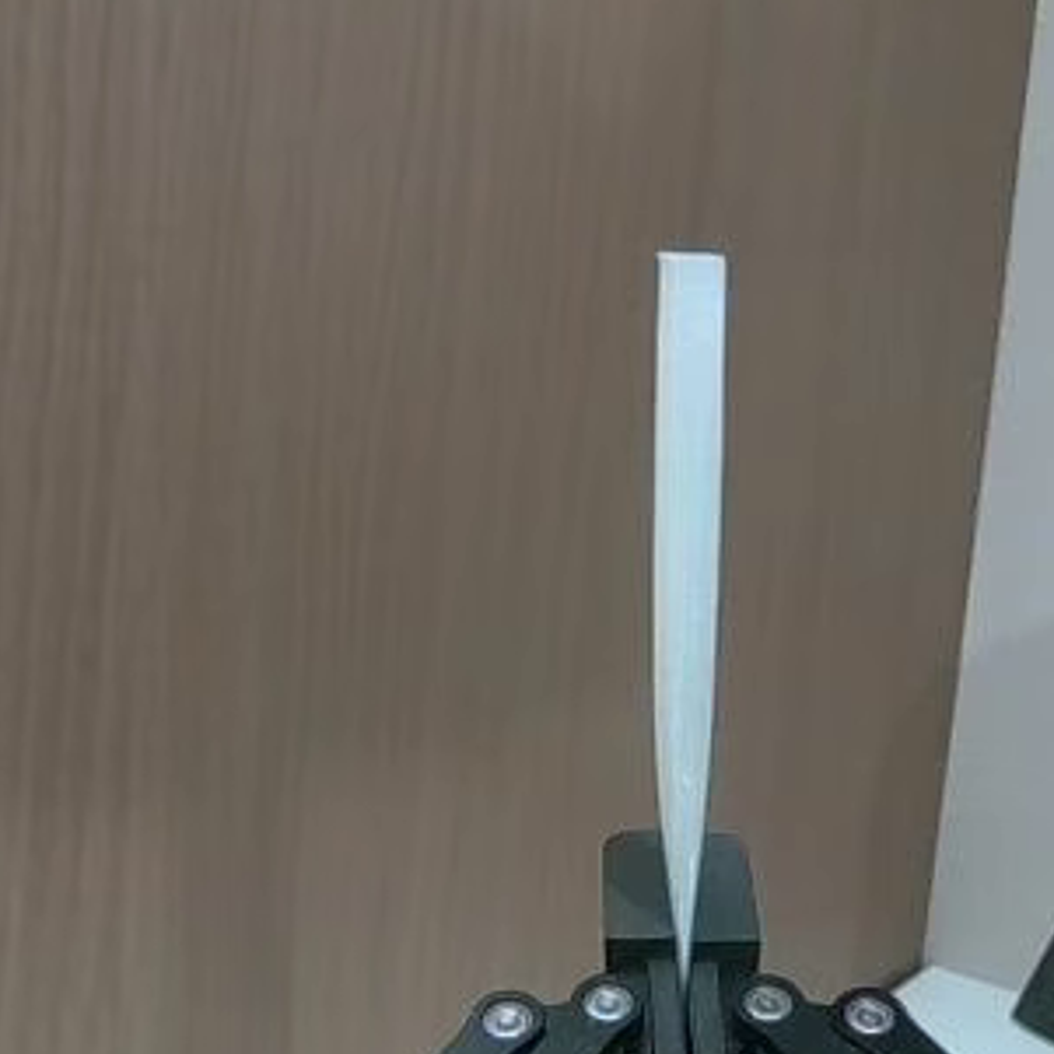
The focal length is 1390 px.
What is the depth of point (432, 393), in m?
0.406
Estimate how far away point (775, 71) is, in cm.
54.8
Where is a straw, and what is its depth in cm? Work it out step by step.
Position in the image: (691, 611)
Edges: (678, 954), (692, 253)
Size in pixels = √((692 − 678)² + (954 − 253)²) = 701 px
Physical size ≈ 8.3 cm
Distance from the camera = focal length × physical size / size in pixels = 1390 × 8.3 / 701 = 16.5 cm
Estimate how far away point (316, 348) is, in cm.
37.0
